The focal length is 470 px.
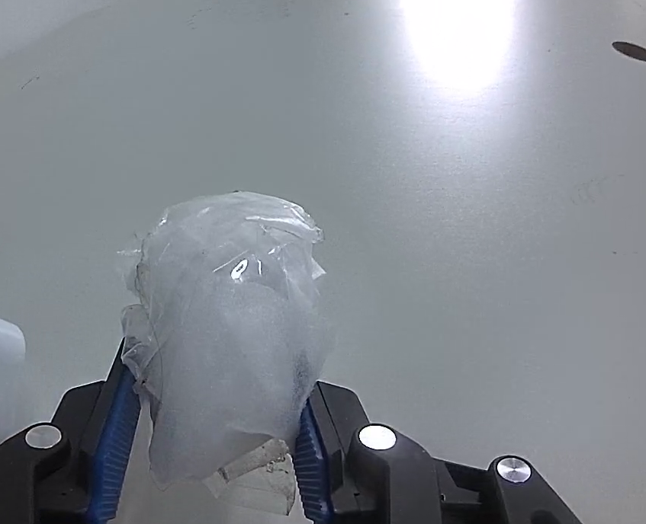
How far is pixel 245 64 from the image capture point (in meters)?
0.447

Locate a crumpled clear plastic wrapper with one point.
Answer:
(234, 320)

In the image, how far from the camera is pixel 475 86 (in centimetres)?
35.8

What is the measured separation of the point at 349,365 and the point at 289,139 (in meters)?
0.188

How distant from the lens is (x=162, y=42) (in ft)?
1.852

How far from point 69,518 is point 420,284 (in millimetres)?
182

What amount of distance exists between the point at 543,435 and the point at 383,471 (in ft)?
0.374

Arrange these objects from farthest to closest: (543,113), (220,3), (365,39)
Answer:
(220,3)
(365,39)
(543,113)

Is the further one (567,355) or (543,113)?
(543,113)

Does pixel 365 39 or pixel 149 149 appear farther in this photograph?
pixel 365 39

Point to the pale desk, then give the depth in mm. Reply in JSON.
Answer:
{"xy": [478, 228], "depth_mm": 240}

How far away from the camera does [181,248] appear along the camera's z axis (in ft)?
0.354

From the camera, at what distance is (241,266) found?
10.5cm

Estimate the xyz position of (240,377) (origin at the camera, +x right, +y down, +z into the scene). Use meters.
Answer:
(-0.017, 0.024, 0.095)

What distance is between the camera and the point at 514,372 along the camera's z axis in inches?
7.08

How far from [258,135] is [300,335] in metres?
0.259

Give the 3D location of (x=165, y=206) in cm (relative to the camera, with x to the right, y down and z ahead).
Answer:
(-9.8, -3.5, 28.2)

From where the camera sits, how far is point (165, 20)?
668 millimetres

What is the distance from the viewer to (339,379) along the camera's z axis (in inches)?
7.33
